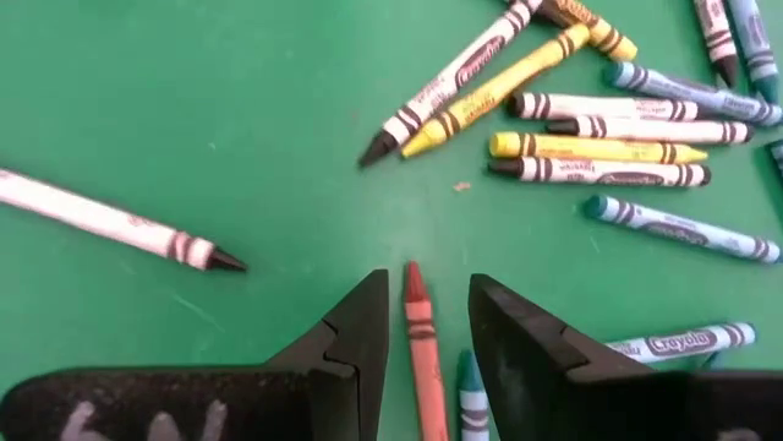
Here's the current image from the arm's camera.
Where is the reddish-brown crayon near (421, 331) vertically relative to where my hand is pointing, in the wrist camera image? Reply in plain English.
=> You need 2.0 centimeters down.
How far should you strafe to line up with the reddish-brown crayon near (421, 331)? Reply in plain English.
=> My estimate is 0.3 centimeters left.
